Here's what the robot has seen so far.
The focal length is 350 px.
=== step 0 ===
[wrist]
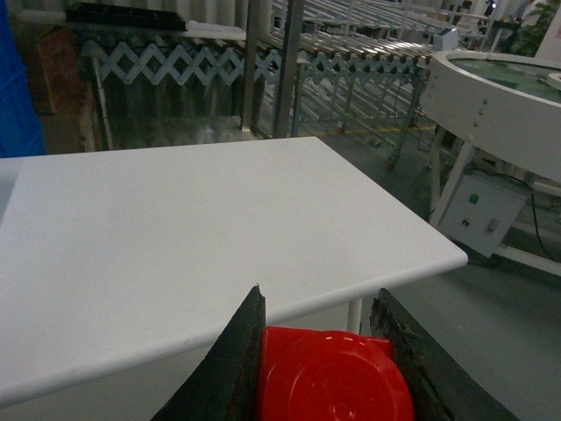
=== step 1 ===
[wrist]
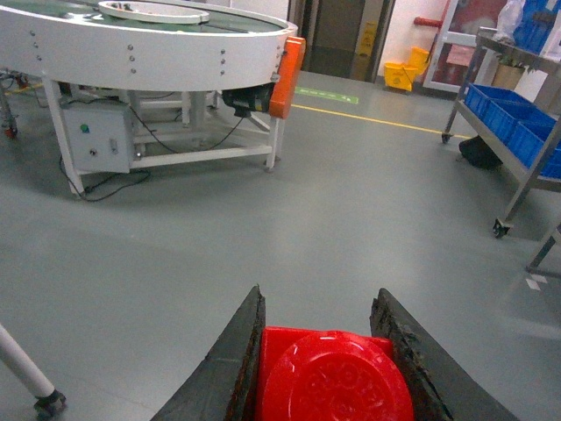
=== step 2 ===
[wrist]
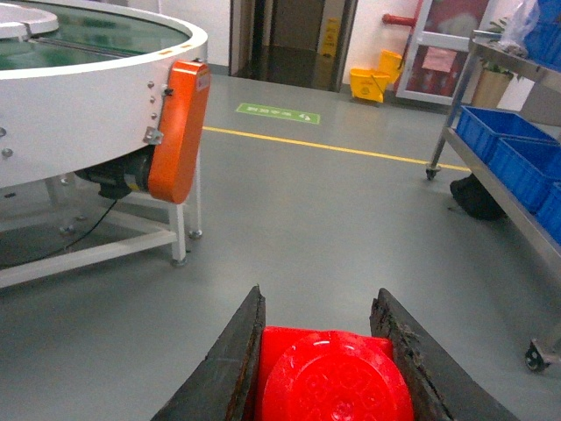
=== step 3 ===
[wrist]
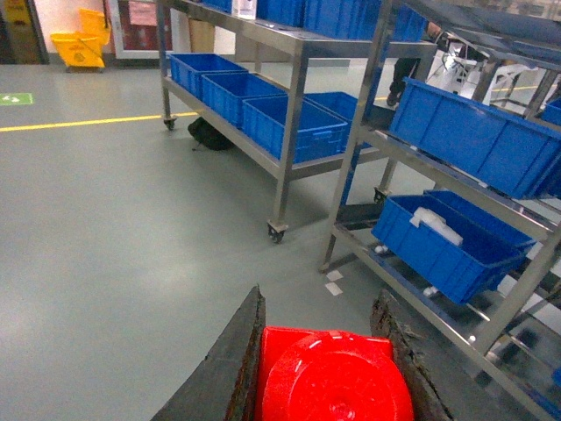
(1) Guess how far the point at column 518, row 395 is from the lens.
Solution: 936 mm
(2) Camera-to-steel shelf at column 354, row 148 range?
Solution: 1224 mm
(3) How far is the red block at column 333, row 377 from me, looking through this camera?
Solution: 69 mm
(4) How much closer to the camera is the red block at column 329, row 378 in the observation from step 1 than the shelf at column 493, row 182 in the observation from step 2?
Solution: 1620 mm
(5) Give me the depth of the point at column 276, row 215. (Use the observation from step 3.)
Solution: 1605 mm
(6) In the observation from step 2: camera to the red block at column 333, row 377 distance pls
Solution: 67 mm
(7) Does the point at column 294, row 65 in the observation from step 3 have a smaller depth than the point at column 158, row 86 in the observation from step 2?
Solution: no
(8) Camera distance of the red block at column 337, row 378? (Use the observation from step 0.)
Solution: 65 mm
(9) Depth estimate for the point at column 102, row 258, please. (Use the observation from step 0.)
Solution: 455 mm
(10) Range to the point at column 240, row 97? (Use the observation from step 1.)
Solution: 1971 mm
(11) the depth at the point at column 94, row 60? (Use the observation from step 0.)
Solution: 1372 mm
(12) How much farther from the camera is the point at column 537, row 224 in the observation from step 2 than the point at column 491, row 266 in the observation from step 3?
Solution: 318 mm
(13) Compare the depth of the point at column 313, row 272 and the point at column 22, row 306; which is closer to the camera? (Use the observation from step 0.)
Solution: the point at column 22, row 306
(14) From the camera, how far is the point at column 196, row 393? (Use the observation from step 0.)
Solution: 64 mm
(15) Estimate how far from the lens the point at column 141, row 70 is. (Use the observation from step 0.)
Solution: 1494 mm
